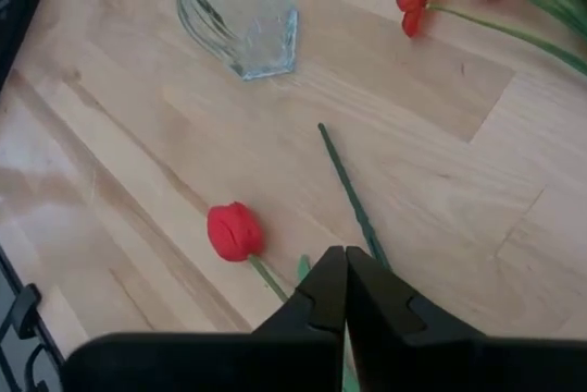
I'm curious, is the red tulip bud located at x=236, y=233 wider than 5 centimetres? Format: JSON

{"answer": false}

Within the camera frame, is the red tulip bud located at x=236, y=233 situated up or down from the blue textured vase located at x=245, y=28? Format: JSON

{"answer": "down"}

